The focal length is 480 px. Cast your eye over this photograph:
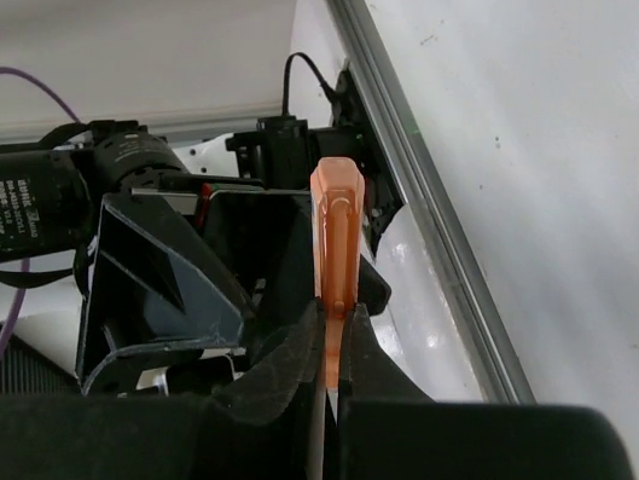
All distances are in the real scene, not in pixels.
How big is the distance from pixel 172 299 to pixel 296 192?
85mm

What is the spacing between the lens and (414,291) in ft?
1.619

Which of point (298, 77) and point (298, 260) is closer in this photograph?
point (298, 260)

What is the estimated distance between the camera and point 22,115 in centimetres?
75.7

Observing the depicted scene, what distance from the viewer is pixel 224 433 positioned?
3.9 centimetres

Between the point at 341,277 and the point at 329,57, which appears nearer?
the point at 341,277

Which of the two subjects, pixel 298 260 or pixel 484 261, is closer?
pixel 298 260

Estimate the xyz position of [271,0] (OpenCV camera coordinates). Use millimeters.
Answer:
(-70, -348, 701)

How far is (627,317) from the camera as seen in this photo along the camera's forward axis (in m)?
0.253

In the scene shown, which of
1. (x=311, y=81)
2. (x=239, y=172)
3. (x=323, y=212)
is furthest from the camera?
(x=311, y=81)

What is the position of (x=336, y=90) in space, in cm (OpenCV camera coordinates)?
(2.2, -18.9, 60.1)

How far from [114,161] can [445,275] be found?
0.298 m

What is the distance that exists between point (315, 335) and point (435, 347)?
0.390m

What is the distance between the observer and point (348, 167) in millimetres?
130

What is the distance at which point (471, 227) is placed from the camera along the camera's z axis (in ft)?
1.269

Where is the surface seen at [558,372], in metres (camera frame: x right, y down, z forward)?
(0.165, 0.092, 0.313)

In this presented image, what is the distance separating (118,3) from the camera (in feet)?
2.140

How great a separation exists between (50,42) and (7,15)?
2.14 inches

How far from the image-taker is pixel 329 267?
13.3 cm

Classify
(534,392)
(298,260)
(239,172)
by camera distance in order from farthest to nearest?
1. (239,172)
2. (534,392)
3. (298,260)

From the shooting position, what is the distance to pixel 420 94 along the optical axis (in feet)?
1.412

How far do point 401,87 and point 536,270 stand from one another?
0.240m

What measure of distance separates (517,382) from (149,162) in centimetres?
30.9
